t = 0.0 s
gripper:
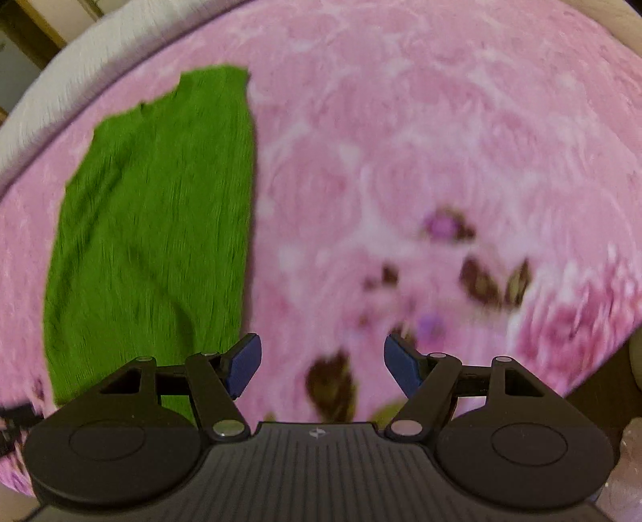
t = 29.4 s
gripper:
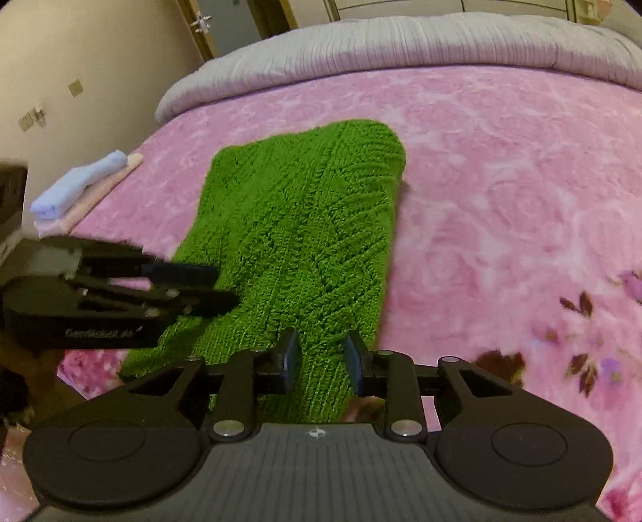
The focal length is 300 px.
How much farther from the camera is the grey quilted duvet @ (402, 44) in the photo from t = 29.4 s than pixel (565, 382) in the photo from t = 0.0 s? 0.435 m.
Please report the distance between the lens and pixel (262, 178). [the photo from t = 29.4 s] 0.250 m.
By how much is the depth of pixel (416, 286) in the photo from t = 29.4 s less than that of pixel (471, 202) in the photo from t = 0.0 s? 0.050 m.
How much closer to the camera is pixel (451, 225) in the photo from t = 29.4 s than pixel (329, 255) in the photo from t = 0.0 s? 0.036 m.
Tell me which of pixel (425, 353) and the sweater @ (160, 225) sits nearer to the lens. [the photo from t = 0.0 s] Pixel (425, 353).
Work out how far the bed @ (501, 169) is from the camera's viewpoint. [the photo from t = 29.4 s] 0.276 m.
